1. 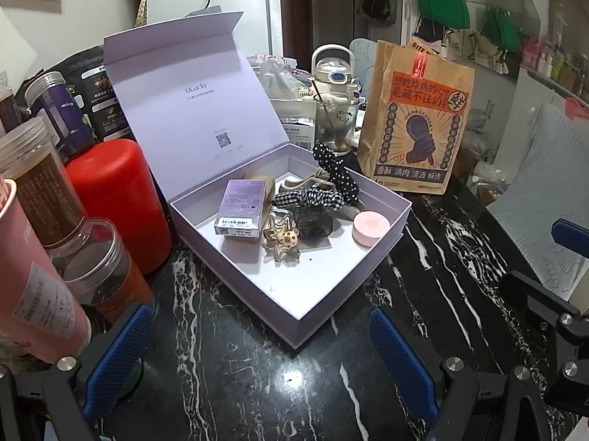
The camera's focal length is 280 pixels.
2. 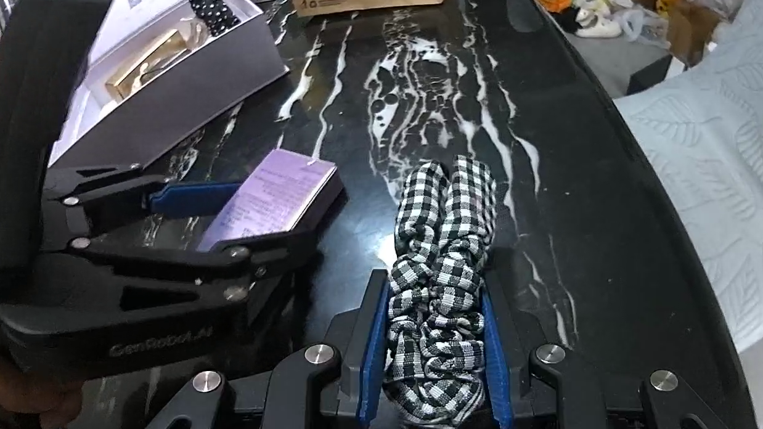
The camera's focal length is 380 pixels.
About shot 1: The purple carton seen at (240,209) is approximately 51 millimetres in width.
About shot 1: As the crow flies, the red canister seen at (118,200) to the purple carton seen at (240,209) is 139 millimetres.
